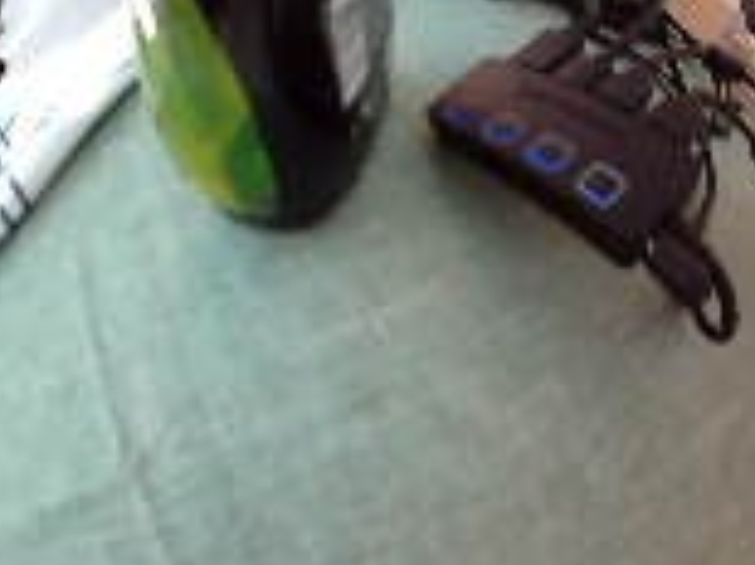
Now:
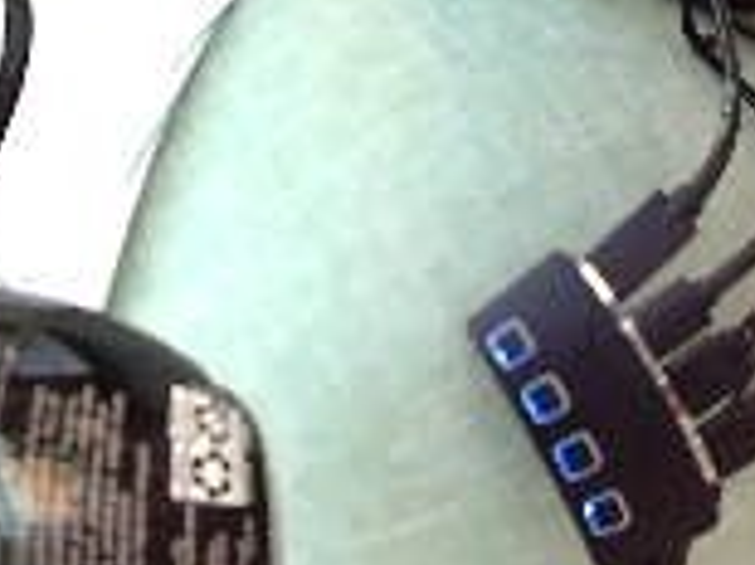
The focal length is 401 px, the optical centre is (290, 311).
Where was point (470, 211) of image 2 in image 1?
[420, 76]
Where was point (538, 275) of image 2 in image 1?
[475, 69]
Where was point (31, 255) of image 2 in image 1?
[30, 107]
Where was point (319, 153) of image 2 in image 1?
hidden
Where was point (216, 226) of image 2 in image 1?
hidden
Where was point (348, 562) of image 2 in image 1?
[319, 361]
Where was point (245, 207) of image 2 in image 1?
hidden
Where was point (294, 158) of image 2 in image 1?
hidden
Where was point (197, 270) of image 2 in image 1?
hidden
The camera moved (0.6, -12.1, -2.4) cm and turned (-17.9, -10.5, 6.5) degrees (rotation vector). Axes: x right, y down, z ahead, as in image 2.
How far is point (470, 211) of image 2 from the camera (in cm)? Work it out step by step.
Same point in image 1: (420, 76)
Lens distortion: too large to triangulate
Estimated depth: about 12.7 cm
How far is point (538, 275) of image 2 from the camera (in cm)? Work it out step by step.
Same point in image 1: (475, 69)
Lens distortion: too large to triangulate
Estimated depth: about 9.8 cm
